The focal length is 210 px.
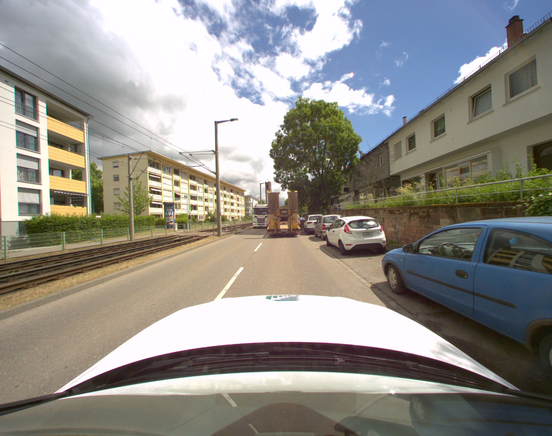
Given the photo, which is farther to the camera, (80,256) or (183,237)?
(183,237)

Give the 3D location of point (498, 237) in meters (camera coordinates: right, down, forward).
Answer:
(2.60, 0.24, 2.46)

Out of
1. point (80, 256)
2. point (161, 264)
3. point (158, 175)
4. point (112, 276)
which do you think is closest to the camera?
point (112, 276)

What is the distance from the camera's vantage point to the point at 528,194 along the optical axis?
163 inches

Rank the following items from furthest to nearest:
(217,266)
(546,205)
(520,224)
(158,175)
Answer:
(158,175)
(217,266)
(546,205)
(520,224)

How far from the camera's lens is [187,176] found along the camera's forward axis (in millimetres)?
52247

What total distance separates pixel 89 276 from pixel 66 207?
21.2 meters

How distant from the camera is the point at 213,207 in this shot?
217 feet

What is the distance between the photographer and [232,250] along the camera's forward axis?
32.9ft

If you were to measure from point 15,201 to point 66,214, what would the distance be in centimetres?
406

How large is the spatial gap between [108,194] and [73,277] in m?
43.0

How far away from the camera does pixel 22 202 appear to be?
17.1 m

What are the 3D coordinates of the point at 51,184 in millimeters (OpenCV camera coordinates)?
(-21249, -2947, 19252)

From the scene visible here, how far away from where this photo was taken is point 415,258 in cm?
338

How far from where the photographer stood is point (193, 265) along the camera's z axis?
6.89 metres

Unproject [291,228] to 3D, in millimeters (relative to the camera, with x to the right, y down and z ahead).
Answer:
(841, 881, 15543)

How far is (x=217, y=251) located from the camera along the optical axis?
32.0ft

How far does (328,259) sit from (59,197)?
29275 millimetres

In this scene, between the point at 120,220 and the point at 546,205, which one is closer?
the point at 546,205

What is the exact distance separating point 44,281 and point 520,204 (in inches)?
465

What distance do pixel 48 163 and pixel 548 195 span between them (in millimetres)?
30572

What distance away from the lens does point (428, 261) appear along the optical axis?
309cm

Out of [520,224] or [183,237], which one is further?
[183,237]
